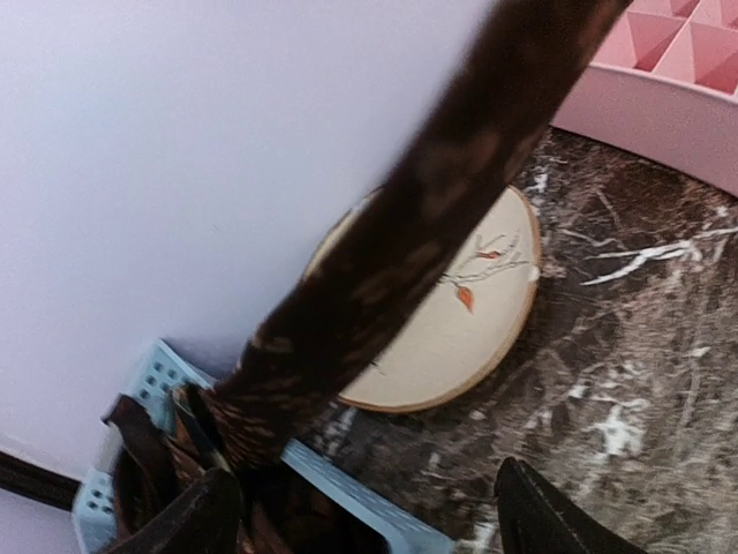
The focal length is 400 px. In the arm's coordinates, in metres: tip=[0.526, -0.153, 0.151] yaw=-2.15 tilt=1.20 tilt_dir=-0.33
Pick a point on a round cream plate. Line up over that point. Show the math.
Round cream plate: pixel (465, 328)
Going straight down, the gripper lands at: (502, 514)
Gap right in the image ≈ -0.001 m
Gap up in the image ≈ 0.114 m
Image right, in the arm's axes = (cos(yaw), sin(yaw)) = (cos(-2.15), sin(-2.15)) = (-0.547, -0.837)
Image up, in the arm's axes = (-sin(yaw), cos(yaw)) = (0.837, -0.547)
Move = gap right * image right + gap up * image up = -0.001 * (-0.547, -0.837) + 0.114 * (0.837, -0.547) = (0.096, -0.062) m
New position = tip + move = (0.526, -0.153) + (0.096, -0.062) = (0.622, -0.215) m
Distance to move = sqrt(0.096^2 + (-0.062)^2) = 0.114 m
Lined up before moving (within 0.02 m)? 0.114 >= 0.02, so no
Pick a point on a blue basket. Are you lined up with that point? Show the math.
Blue basket: pixel (165, 369)
Going straight down, the gripper lands at: (502, 514)
Gap right in the image ≈ -0.252 m
Gap up in the image ≈ 0.128 m
Image right, in the arm's axes = (cos(yaw), sin(yaw)) = (cos(-2.15), sin(-2.15)) = (-0.547, -0.837)
Image up, in the arm's axes = (-sin(yaw), cos(yaw)) = (0.837, -0.547)
Move = gap right * image right + gap up * image up = -0.252 * (-0.547, -0.837) + 0.128 * (0.837, -0.547) = (0.245, 0.141) m
New position = tip + move = (0.526, -0.153) + (0.245, 0.141) = (0.771, -0.012) m
Distance to move = sqrt(0.245^2 + 0.141^2) = 0.283 m
Lined up (within 0.02 m)? 0.283 >= 0.02, so no
